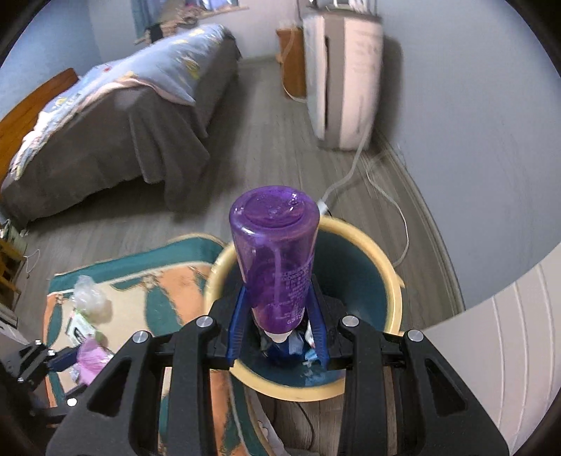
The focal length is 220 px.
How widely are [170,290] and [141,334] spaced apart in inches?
10.64

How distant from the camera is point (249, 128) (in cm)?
102.4

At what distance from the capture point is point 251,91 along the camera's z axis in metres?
1.408

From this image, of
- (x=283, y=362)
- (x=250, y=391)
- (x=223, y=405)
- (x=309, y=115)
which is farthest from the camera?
(x=309, y=115)

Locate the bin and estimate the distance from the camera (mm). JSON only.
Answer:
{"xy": [393, 291], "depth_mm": 246}

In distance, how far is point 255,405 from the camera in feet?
0.852

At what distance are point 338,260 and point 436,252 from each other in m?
0.384

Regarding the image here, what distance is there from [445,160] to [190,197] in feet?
2.785

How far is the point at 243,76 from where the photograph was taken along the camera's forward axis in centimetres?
172.5

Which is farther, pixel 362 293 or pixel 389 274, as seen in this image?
pixel 362 293

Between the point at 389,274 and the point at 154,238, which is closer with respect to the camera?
the point at 389,274

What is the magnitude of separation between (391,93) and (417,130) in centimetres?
22.1

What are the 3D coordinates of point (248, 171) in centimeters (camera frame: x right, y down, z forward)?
(-11.4, -22.7, 81.6)

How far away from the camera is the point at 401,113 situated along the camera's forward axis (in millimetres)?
591

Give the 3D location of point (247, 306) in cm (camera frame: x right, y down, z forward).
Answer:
(-1.4, 3.6, 9.6)

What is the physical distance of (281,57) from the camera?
1125 millimetres

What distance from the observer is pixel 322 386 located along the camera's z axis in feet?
0.631

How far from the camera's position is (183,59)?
59.4 centimetres
